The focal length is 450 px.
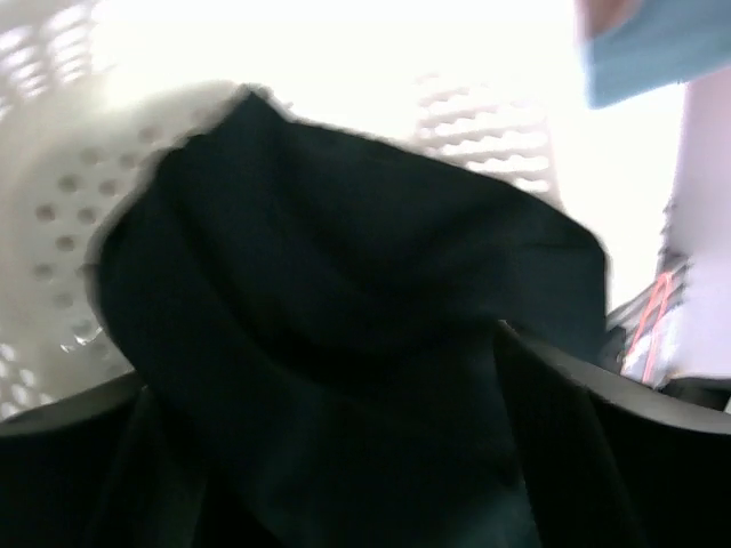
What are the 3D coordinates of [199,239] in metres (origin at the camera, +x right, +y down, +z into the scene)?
(-0.043, -0.010, 0.112)

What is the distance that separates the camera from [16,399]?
0.548ft

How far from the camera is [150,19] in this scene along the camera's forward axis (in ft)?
0.466

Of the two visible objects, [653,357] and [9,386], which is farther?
[653,357]

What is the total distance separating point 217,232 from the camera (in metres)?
0.113

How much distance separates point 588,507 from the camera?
0.280ft

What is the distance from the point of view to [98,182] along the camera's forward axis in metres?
0.167

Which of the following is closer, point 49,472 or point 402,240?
point 49,472

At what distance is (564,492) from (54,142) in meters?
0.183

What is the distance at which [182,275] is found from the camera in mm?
105

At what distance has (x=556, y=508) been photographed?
0.327ft

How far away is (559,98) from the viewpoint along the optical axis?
0.208 m

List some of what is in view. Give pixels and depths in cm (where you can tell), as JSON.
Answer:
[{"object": "black t-shirt", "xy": [344, 287]}, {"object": "perforated basket wall", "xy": [57, 228], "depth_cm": 15.9}]

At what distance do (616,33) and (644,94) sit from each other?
0.155 ft

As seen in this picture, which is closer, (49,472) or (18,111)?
(49,472)

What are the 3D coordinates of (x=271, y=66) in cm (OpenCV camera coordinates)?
(-4.4, -9.5, 20.0)

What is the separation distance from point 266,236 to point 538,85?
0.157m
